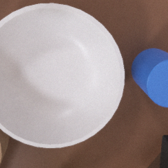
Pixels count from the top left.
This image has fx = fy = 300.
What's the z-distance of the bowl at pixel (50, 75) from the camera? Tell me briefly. About 235 mm from the camera.
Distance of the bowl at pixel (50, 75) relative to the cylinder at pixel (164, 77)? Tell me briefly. About 89 mm.
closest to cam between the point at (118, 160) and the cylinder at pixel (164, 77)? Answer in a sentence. The cylinder at pixel (164, 77) sits closer.
